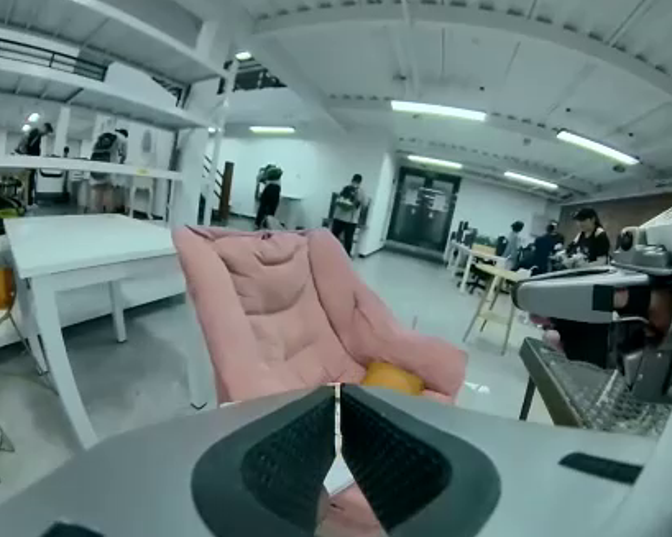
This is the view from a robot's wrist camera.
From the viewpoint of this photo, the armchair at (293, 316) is 76.6 cm away.
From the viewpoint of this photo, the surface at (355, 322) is 86.6 cm away.
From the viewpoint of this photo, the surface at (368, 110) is 377.0 cm away.
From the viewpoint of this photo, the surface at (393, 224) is 556.4 cm away.
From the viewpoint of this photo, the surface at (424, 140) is 505.0 cm away.
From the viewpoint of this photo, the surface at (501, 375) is 166.9 cm away.
